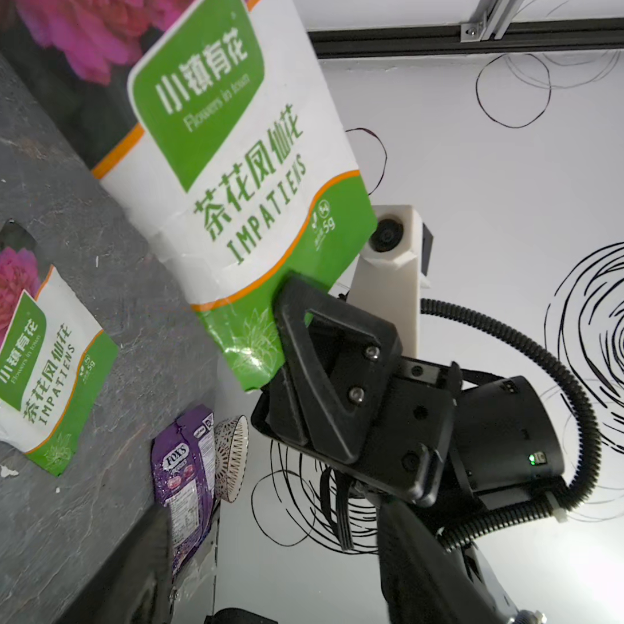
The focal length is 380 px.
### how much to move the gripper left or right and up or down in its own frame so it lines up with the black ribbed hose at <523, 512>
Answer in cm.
15.1 cm to the right, 12.9 cm down

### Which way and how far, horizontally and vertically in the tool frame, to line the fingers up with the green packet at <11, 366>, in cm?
15.8 cm to the left, 5.7 cm down

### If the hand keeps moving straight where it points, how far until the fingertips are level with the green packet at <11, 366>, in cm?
12.6 cm

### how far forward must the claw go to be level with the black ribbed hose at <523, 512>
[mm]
87 mm

